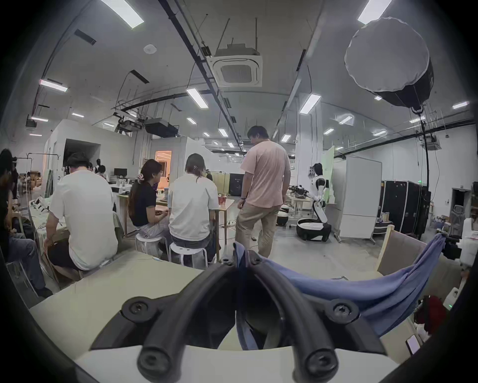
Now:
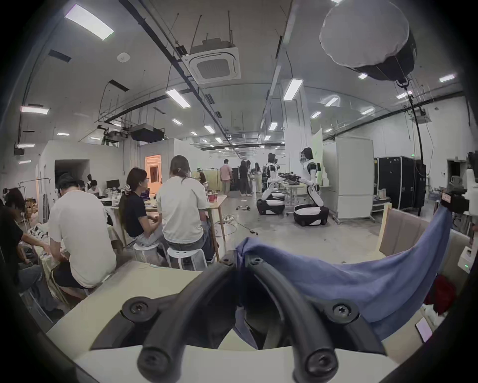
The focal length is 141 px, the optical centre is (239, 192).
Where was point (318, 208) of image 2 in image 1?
[321, 224]
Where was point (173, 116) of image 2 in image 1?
[189, 114]
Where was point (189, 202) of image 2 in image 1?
[201, 200]
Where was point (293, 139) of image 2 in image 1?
[305, 153]
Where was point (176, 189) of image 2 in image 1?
[189, 186]
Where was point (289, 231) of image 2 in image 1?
[290, 243]
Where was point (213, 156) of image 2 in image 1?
[222, 160]
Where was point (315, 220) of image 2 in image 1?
[317, 236]
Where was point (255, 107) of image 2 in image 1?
[271, 116]
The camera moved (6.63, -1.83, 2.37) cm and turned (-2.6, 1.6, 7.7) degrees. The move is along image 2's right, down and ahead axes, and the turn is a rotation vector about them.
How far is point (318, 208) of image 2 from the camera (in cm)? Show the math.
Match in image 1: (321, 224)
Lens distortion: too large to triangulate
Estimated depth ≈ 249.5 cm
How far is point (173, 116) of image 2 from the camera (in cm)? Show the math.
Match in image 1: (189, 114)
Lens distortion: too large to triangulate
Estimated depth ≈ 626.6 cm
